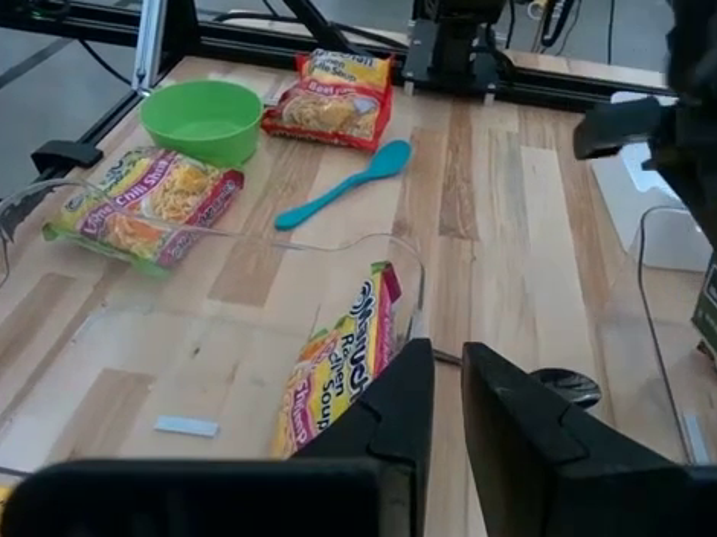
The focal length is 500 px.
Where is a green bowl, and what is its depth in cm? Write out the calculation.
Location: (200, 115)
Opposite edges: (144, 104), (258, 133)
Apparent size = sqrt((258 - 144)^2 + (133 - 104)^2) = 118 px
True size: about 11.8 cm
Distance = focal length * true size / apparent size = 500 * 11.8 / 118 = 50.0 cm
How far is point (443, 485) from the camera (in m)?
0.309
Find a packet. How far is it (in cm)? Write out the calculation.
Location: (344, 359)
Opposite edges: (275, 438), (401, 291)
Apparent size = sqrt((401 - 275)^2 + (438 - 291)^2) = 194 px
True size: about 11.0 cm
Distance = focal length * true size / apparent size = 500 * 11.0 / 194 = 28.4 cm
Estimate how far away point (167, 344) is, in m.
0.359
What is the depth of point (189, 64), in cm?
65.5
